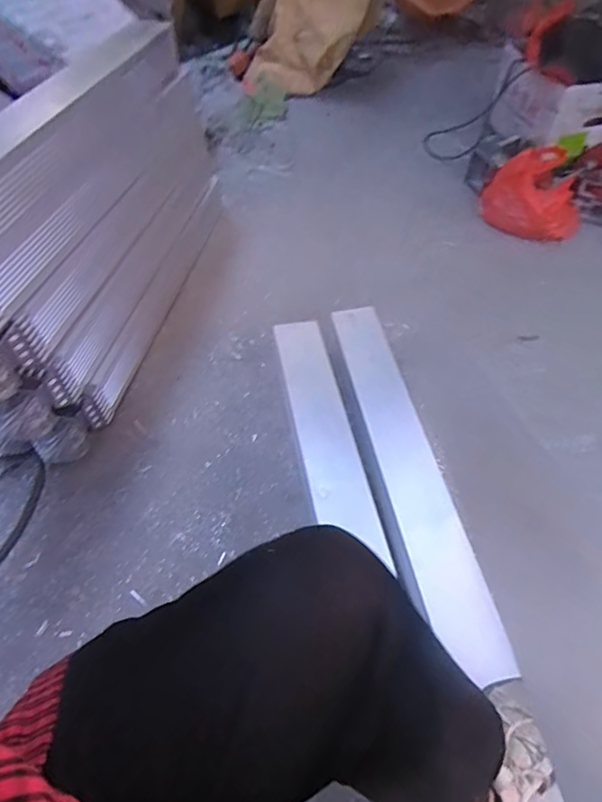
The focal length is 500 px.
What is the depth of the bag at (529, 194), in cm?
150.3
